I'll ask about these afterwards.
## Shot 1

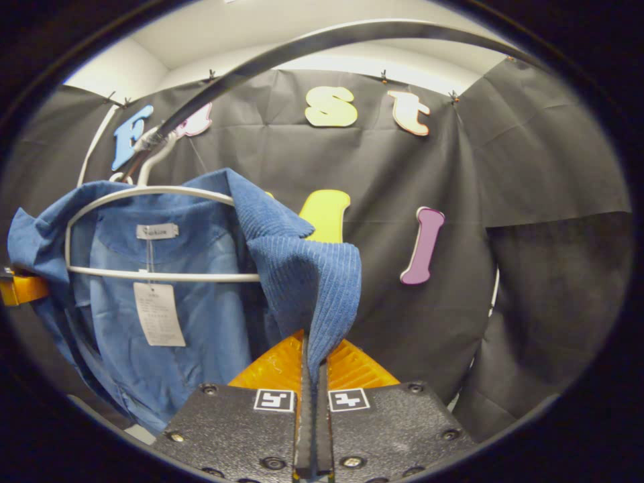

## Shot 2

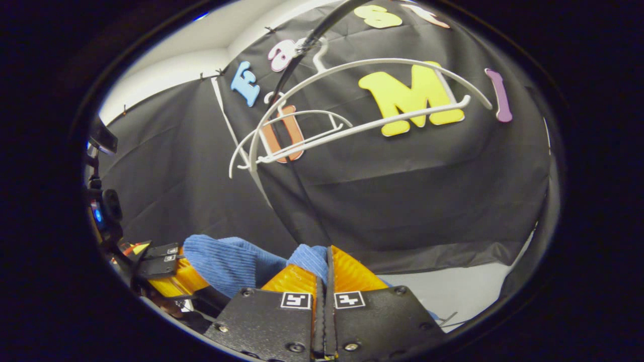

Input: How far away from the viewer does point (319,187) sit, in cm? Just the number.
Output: 75.3
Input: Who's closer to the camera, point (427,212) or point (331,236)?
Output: point (427,212)
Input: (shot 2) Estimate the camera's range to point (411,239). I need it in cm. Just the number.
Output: 82.1
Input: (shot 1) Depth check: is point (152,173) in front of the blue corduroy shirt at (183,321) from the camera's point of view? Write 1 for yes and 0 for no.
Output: 0
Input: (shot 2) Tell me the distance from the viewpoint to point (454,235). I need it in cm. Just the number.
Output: 73.4
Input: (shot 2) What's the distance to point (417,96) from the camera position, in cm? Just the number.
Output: 43.3
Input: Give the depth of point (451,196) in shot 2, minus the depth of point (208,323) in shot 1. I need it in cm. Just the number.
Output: 46.9
